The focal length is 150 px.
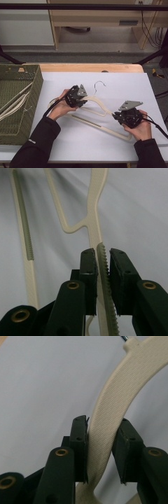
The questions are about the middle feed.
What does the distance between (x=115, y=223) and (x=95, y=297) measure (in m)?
0.140

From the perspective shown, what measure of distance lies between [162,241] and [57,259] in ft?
0.432

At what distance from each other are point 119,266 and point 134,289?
0.013 meters

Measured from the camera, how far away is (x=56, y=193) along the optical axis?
0.706ft

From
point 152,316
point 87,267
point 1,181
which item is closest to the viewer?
point 152,316

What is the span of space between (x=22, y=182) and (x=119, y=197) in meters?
0.142

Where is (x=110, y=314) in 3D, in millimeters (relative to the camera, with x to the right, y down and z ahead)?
(14, 34, 83)

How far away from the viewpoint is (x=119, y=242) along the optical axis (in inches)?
7.35

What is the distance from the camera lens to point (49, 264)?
0.557ft

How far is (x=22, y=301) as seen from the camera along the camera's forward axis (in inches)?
5.97

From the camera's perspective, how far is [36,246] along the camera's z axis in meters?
0.179

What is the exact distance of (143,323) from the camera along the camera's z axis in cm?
6.3

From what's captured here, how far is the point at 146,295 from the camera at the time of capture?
0.202 ft

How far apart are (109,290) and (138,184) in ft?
0.672

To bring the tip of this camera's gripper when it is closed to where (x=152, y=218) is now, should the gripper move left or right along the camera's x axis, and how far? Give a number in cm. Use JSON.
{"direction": "right", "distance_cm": 8.2}

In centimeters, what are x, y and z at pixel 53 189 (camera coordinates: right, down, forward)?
(-4.3, -8.9, 21.8)

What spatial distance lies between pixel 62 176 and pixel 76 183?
1.03 inches

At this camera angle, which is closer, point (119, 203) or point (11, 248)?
point (11, 248)

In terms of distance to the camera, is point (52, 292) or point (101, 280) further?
point (52, 292)

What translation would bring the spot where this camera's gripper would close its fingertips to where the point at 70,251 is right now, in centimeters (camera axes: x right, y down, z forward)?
(-2.9, -0.8, 6.7)

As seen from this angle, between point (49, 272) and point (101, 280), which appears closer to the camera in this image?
point (101, 280)

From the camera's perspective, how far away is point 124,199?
0.218m

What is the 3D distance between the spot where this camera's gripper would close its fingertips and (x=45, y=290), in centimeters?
7.6

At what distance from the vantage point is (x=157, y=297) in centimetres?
6.0

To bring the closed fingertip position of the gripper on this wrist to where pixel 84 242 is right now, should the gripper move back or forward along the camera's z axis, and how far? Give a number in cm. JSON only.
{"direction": "forward", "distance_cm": 7.2}

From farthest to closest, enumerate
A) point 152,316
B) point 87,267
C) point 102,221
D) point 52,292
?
point 102,221
point 52,292
point 87,267
point 152,316

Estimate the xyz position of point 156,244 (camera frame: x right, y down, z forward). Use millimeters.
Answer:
(91, -10, 188)
